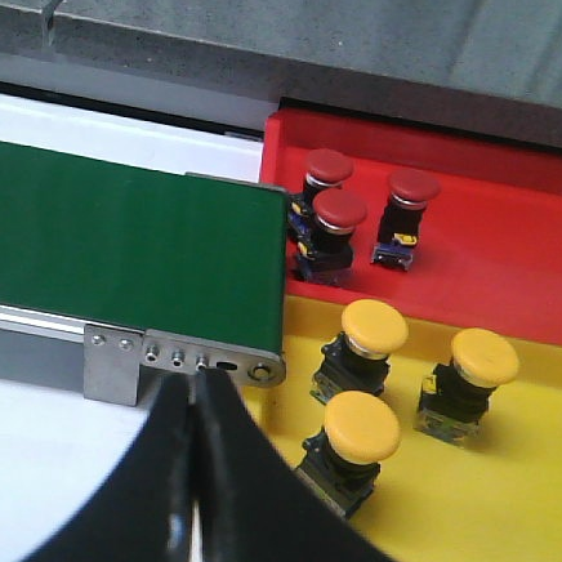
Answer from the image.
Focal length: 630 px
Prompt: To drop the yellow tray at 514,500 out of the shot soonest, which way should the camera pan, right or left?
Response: Left

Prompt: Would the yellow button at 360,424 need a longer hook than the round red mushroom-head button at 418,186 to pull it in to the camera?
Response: No

